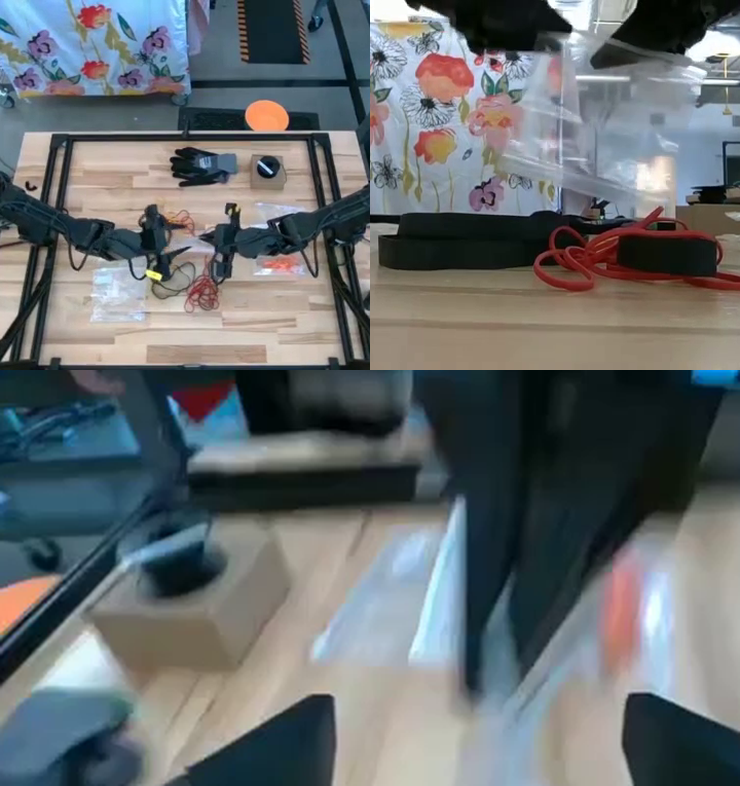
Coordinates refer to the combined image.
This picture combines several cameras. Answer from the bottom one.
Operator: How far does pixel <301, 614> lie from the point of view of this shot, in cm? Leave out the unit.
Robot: 49.6
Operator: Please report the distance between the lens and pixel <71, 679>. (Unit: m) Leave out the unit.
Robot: 0.489
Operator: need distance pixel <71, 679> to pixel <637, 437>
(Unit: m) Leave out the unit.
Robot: 0.462
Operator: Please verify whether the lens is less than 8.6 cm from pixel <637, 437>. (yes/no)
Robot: No.
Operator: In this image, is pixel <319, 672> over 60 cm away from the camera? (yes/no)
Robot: No.
